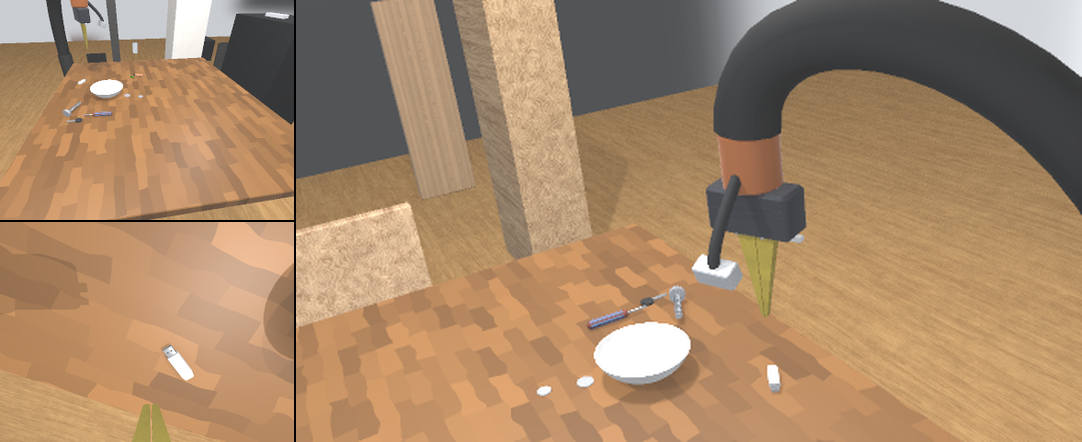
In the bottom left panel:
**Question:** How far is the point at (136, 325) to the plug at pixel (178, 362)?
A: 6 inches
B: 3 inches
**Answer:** B

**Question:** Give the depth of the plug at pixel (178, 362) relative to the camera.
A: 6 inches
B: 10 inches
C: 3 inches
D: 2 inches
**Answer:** B

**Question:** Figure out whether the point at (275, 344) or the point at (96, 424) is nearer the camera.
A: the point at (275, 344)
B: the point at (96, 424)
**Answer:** A

